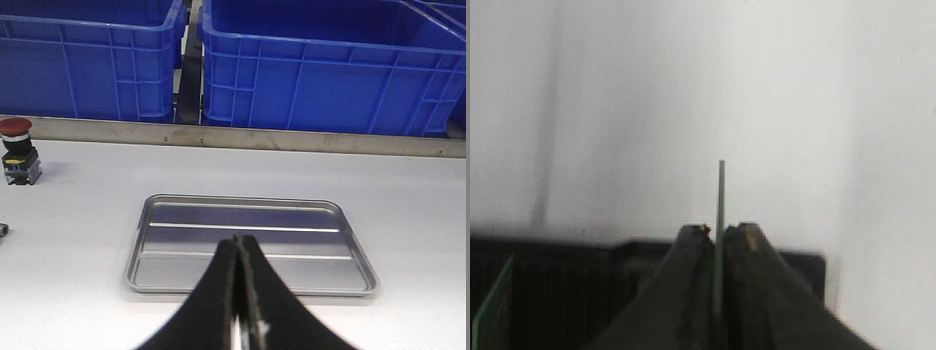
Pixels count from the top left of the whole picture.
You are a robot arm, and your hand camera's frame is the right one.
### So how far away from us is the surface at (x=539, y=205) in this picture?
0.286 m.

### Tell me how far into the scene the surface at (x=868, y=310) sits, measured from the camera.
0.253 m.

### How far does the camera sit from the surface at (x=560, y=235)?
0.284 m.

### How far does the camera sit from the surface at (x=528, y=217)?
0.287 m.

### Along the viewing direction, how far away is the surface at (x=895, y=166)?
0.250 m.

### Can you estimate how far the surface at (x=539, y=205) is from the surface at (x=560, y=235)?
0.018 m.

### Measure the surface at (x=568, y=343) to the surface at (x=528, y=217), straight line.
0.071 m.

